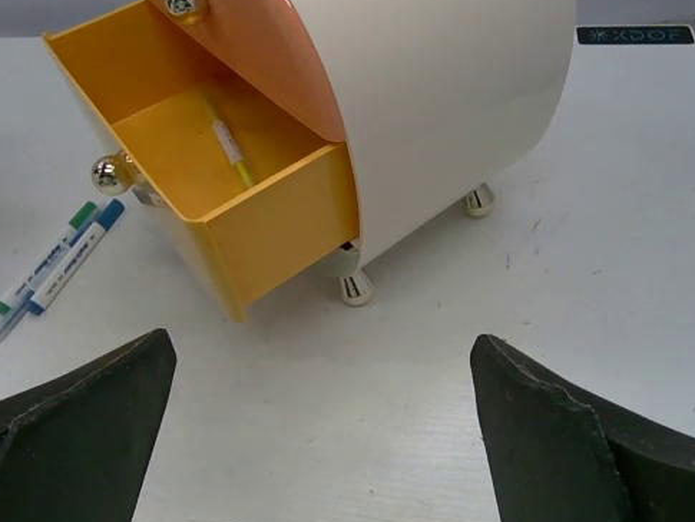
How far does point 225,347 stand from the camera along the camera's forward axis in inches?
16.00

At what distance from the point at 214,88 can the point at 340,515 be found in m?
0.316

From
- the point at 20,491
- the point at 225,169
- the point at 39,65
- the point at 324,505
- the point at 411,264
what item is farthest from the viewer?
the point at 39,65

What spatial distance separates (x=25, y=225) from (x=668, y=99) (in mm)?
601

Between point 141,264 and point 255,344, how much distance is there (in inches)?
5.26

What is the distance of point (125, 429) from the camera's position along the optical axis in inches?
4.61

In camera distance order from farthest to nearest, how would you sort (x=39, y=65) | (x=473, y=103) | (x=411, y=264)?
(x=39, y=65), (x=411, y=264), (x=473, y=103)

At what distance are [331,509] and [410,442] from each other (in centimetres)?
6.3

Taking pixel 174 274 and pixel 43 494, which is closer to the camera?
pixel 43 494

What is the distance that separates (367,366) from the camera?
385mm

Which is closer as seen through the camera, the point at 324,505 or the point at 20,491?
the point at 20,491

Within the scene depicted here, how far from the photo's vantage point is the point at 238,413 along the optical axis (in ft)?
1.225

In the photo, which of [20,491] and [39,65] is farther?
[39,65]

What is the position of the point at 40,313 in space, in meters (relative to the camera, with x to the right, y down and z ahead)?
(-0.246, 0.042, 0.445)

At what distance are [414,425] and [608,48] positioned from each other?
451mm

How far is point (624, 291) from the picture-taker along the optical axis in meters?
0.398

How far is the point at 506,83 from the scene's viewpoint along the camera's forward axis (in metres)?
0.310

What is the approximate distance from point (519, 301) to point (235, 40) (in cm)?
25.6

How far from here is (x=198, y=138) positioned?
0.397 m

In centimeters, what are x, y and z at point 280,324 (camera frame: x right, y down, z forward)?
(-5.0, 4.7, 41.4)

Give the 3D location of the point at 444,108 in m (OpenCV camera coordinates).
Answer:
(0.050, -0.078, 0.289)

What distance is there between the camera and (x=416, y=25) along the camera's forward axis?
0.263 metres

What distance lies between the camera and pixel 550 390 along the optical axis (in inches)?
4.04
